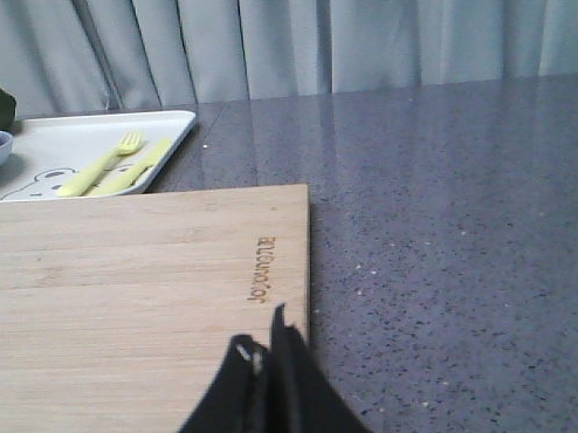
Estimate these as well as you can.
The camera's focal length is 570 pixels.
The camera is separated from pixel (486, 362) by 25.2 centimeters.
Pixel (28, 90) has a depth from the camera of 76.4 centimeters.
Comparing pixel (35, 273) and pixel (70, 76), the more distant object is pixel (70, 76).
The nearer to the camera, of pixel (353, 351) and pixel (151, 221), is pixel (353, 351).
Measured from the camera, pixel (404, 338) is 27.0 centimeters away.
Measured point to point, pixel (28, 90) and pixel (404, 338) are 67.7 centimeters apart.
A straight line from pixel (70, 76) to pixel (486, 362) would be 67.4 centimeters long.
